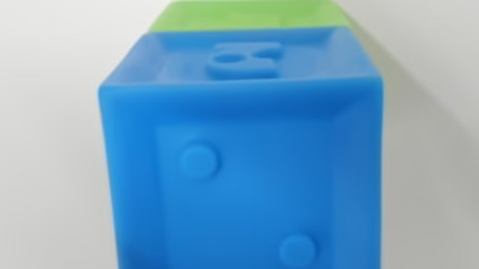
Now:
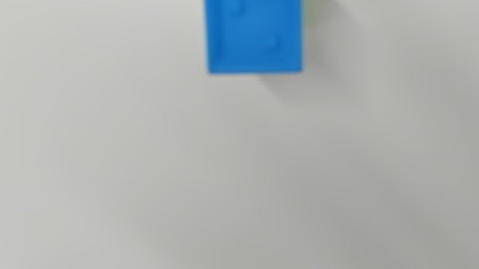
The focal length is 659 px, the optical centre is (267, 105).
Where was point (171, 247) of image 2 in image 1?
out of view
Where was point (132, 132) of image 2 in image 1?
out of view
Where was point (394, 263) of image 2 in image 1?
out of view
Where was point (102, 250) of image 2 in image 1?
out of view
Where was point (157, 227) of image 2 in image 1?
out of view
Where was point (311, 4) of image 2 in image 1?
hidden
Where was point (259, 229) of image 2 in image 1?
out of view
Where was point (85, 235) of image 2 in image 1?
out of view
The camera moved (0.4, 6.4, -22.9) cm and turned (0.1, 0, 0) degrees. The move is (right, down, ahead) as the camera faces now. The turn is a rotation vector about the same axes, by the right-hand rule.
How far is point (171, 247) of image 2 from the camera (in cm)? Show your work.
In image 1: out of view, so can't triangulate
Depth: about 51.1 cm
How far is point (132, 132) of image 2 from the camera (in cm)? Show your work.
In image 1: out of view, so can't triangulate
Depth: about 48.6 cm
